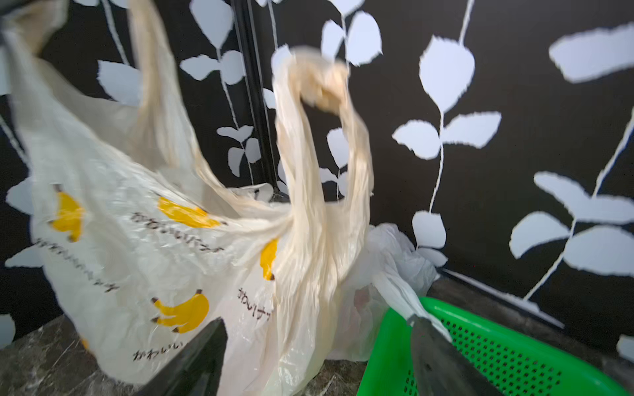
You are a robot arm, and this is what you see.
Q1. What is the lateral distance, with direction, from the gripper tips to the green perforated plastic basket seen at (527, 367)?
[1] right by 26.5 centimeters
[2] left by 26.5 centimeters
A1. 1

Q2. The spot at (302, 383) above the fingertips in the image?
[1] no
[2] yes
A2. 1

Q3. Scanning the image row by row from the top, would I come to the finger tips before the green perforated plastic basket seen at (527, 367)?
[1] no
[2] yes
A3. 2

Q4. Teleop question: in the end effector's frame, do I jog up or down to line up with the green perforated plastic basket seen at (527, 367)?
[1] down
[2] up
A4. 1

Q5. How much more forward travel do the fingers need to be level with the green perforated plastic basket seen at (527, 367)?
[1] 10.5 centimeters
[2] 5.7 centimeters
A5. 1

